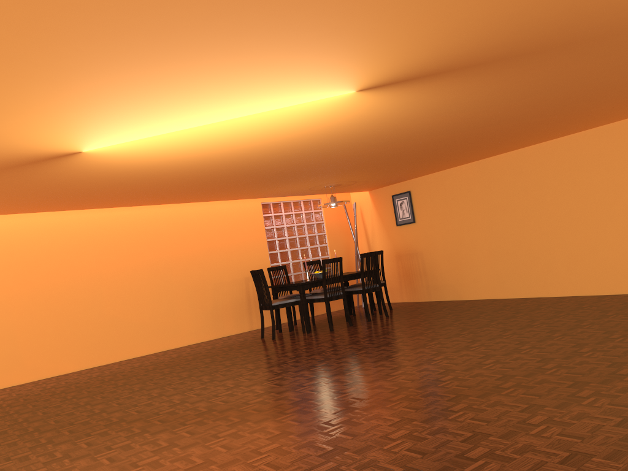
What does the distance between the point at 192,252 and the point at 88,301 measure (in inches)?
54.5

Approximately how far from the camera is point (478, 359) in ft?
11.9

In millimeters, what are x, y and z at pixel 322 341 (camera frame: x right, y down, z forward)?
(83, 1056, 5429)

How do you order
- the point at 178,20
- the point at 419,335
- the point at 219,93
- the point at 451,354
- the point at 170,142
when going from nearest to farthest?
the point at 178,20 < the point at 219,93 < the point at 170,142 < the point at 451,354 < the point at 419,335

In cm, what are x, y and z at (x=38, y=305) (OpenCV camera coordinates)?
(-294, 74, 582)

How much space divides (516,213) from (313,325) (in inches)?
110

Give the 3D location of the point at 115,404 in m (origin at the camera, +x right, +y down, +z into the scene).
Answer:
(-1.44, 1.23, 3.95)

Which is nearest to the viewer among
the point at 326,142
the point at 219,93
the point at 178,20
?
the point at 178,20

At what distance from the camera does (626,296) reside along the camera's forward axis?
5.32m

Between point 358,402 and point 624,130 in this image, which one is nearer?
point 358,402

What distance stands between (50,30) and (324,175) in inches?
169

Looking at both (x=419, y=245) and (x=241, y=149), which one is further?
(x=419, y=245)

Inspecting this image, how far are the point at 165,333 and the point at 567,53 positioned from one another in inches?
209

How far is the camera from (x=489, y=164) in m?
6.57

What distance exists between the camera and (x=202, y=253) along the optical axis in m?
7.01

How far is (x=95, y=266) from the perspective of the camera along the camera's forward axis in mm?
6207

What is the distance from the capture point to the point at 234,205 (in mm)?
7376

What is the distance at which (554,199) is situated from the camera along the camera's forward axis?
235 inches

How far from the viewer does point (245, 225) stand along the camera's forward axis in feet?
24.4

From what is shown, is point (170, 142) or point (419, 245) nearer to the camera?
point (170, 142)

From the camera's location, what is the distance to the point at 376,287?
6547 millimetres

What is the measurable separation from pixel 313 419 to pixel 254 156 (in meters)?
2.28

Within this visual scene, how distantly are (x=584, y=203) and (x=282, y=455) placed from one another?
4.66 m
